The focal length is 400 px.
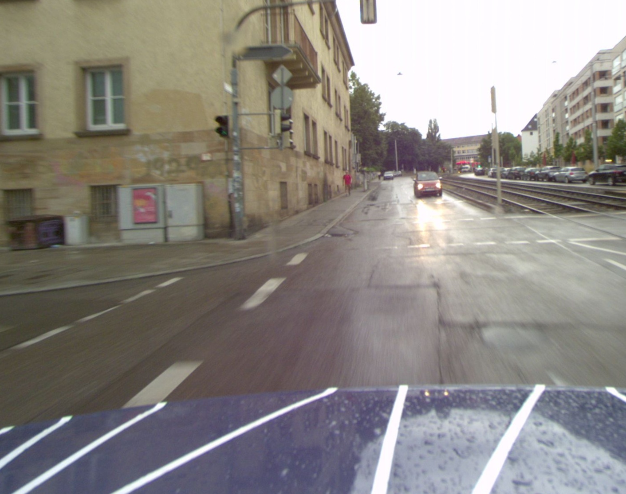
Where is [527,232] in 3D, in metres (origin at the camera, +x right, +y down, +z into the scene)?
(5.99, -0.31, 10.32)

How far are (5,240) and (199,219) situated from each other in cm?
551

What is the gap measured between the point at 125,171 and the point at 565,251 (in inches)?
437

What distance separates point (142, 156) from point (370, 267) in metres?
7.26

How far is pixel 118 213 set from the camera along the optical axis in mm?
11465

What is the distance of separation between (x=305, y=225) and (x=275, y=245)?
318 centimetres

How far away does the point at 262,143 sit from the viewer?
12309mm

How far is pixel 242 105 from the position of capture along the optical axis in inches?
424

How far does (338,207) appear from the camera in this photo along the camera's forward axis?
19.7m

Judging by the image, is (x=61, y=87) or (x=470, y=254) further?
(x=61, y=87)

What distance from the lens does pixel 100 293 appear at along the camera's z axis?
7183 millimetres

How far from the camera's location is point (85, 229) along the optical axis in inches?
482

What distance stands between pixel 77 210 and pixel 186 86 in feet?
14.4

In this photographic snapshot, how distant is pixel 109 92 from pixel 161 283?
278 inches

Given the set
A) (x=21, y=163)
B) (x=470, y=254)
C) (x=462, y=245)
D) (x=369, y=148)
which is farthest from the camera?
(x=369, y=148)

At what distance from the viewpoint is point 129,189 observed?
1178cm

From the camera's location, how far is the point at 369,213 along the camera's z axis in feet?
56.4

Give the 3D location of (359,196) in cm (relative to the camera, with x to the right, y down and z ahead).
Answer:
(334, -340, 2721)

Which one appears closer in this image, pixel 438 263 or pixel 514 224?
pixel 438 263

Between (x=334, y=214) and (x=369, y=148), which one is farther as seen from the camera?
(x=369, y=148)

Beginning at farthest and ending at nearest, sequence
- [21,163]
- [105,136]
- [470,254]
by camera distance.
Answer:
1. [21,163]
2. [105,136]
3. [470,254]

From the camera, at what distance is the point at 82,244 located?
40.0ft

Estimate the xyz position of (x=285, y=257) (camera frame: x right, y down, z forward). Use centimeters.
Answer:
(-47, 19, 903)
